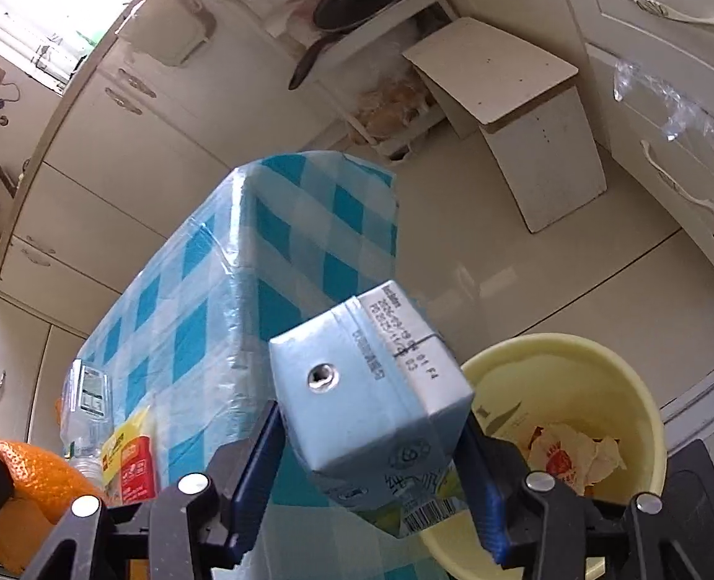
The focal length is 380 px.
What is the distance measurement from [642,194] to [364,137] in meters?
0.627

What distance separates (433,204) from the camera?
0.783 m

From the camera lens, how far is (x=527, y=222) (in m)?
0.588

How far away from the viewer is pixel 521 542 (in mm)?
57

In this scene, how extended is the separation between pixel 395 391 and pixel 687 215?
495mm

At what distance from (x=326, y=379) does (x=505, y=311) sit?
0.551 m

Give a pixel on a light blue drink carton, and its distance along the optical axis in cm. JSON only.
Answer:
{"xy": [373, 397], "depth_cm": 8.5}

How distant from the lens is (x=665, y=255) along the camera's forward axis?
0.442 metres

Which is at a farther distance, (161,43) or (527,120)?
(161,43)

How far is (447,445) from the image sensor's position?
0.091 meters

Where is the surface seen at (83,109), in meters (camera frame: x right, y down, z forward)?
(-0.775, -0.529, 0.788)

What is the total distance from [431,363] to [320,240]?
13.89 inches

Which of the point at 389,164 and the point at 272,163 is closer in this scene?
the point at 272,163

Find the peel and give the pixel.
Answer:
(26, 484)

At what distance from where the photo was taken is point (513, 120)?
0.426 meters

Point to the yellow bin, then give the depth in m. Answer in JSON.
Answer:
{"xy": [633, 397], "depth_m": 0.220}

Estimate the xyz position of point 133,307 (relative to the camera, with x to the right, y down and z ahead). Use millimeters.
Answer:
(-282, 18, 423)

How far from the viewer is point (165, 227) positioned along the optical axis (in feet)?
3.865

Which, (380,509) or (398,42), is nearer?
(380,509)

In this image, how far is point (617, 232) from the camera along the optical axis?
511 mm
